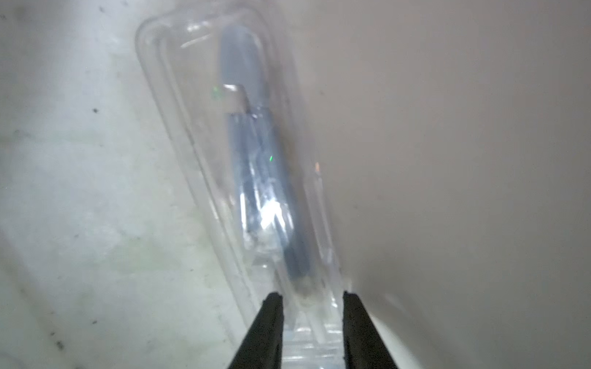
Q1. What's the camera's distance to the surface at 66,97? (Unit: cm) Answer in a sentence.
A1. The surface at 66,97 appears at a camera distance of 9.1 cm.

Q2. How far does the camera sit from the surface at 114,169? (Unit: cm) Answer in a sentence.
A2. The camera sees the surface at 114,169 at a depth of 10.1 cm.

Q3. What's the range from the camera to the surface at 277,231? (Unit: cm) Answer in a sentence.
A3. The surface at 277,231 has a depth from the camera of 10.0 cm.

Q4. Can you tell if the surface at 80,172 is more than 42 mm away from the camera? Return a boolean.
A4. True

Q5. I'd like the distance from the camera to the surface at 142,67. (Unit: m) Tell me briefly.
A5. The depth of the surface at 142,67 is 0.089 m.

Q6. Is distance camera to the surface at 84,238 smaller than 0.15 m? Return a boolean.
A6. True

